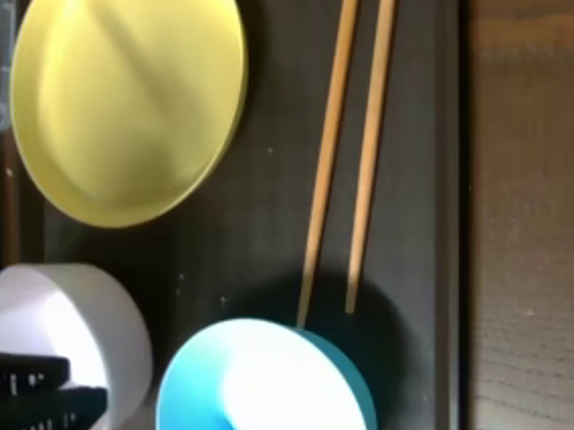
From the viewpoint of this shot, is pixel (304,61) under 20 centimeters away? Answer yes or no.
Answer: No
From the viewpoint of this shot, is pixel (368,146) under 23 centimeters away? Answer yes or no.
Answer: No
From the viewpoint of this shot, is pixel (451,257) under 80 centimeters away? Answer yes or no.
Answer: Yes
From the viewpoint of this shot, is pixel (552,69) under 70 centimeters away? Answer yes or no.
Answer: Yes
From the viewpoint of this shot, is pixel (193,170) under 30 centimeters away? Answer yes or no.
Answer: No
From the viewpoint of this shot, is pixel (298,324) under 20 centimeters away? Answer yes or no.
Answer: No
